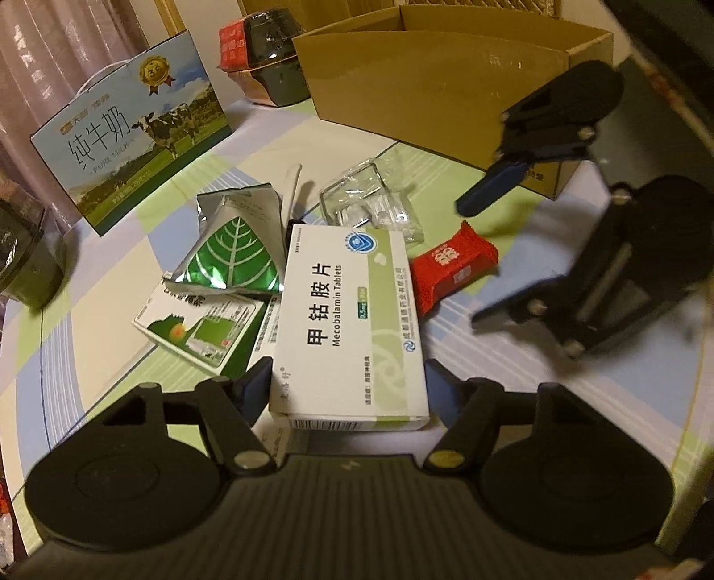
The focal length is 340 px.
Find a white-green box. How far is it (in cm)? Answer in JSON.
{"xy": [348, 369], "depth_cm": 14.9}
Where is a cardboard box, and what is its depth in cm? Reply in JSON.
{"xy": [429, 77], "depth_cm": 24.5}
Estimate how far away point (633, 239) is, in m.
0.100
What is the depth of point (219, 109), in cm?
42.2
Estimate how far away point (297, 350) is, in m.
0.153
